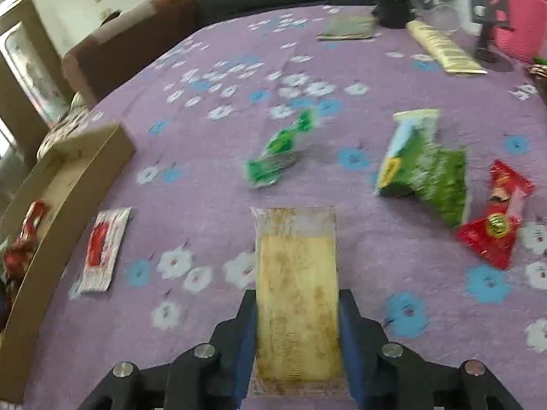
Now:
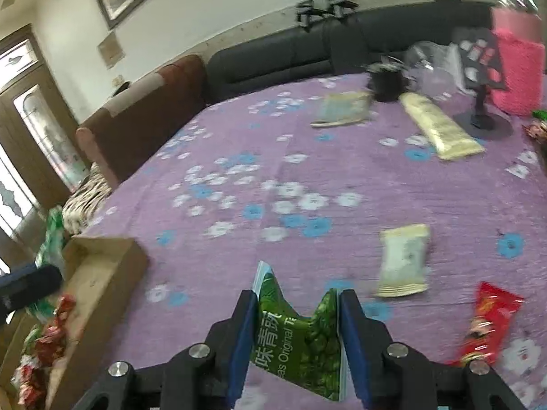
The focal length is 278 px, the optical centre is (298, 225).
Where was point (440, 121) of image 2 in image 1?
[446, 44]
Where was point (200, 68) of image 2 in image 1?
[193, 2]
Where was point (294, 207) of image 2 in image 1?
[301, 93]
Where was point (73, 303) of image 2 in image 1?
[47, 207]
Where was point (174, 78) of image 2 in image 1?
[166, 8]
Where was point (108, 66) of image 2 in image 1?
out of view
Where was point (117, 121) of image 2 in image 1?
[104, 48]
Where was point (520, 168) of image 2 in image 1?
[521, 93]
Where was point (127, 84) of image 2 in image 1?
[117, 13]
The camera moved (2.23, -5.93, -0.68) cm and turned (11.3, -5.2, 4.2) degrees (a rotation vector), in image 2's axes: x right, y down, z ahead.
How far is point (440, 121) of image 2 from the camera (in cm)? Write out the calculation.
Same point in image 1: (446, 44)
Lens distortion: too large to triangulate
Depth by eye ≈ 27.0 cm
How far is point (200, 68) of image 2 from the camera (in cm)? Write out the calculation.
Same point in image 1: (193, 2)
Lens distortion: too large to triangulate
Depth by eye ≈ 157.9 cm
